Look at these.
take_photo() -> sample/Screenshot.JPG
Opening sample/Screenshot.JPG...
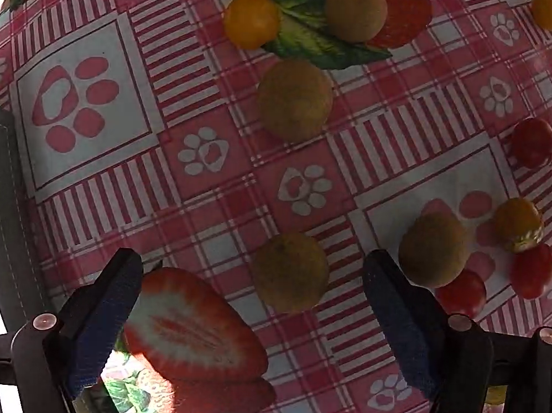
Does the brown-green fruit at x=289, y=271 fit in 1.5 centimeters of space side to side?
no

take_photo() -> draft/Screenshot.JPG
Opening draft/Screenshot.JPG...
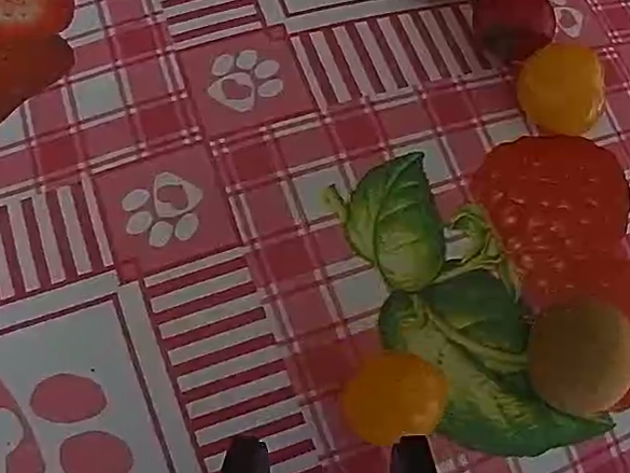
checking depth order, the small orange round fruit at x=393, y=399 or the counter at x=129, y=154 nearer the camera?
the small orange round fruit

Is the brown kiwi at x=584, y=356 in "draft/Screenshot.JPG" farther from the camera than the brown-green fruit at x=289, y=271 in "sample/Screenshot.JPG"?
yes

